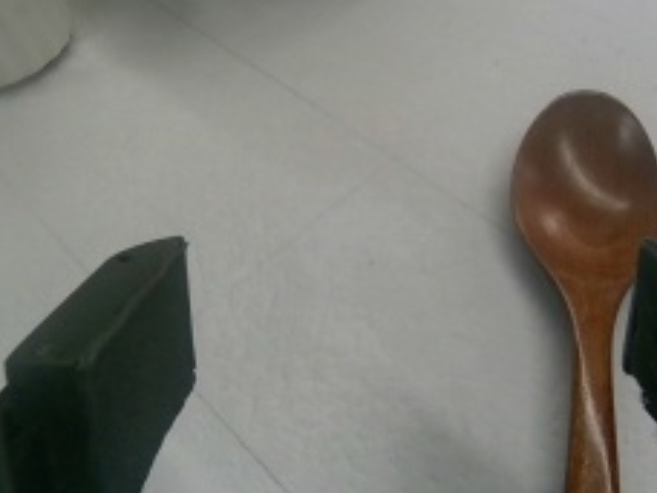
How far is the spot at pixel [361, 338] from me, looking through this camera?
About 163 millimeters.
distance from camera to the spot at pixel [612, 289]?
About 155 millimeters.
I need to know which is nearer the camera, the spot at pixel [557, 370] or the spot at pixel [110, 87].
The spot at pixel [557, 370].
